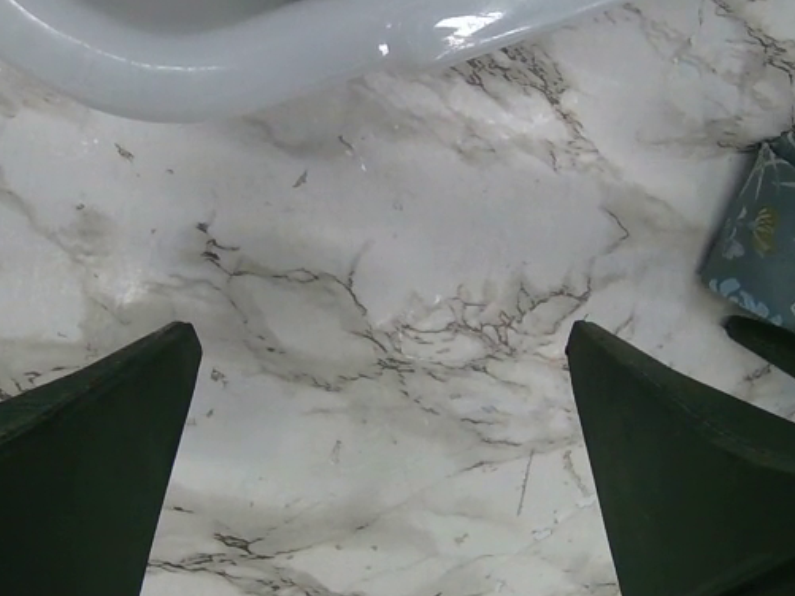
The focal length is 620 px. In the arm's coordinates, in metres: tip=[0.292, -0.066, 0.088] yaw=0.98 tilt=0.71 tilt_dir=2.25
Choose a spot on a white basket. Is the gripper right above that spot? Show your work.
White basket: pixel (69, 5)
Where the gripper would land: (340, 269)
Gap right in the picture ≈ -0.056 m
Gap up in the picture ≈ 0.069 m
Picture right, in the arm's axes = (cos(yaw), sin(yaw)) = (cos(0.98), sin(0.98)) = (0.557, 0.830)
Picture up, in the arm's axes = (-sin(yaw), cos(yaw)) = (-0.830, 0.557)
Move = gap right × picture right + gap up × picture up = -0.056 × (0.557, 0.830) + 0.069 × (-0.830, 0.557) = (-0.088, -0.008) m
Goal = tip + move = (0.292, -0.066) + (-0.088, -0.008) = (0.204, -0.074) m
Distance to move = √((-0.088)² + (-0.008)²) = 0.088 m
Lined up (within 0.02 m)? 0.088 ≥ 0.02, so no
